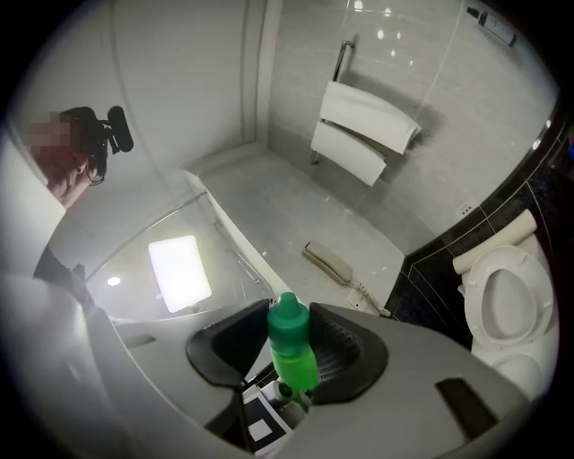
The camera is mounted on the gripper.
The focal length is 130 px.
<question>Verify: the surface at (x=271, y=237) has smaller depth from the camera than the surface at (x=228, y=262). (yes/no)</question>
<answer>yes</answer>
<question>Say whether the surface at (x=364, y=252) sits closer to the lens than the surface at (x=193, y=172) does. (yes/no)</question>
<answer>yes</answer>
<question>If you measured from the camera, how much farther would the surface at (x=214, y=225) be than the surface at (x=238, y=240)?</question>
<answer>roughly 396 mm</answer>
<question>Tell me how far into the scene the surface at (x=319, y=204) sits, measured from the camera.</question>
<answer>roughly 726 mm</answer>
